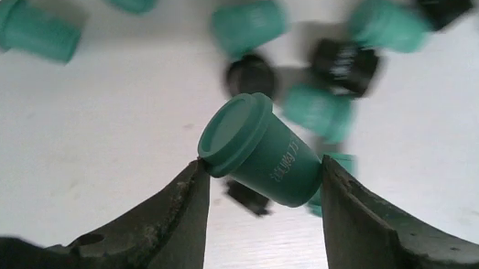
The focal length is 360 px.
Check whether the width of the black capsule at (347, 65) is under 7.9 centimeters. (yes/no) Yes
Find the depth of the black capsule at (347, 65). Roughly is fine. 9 inches
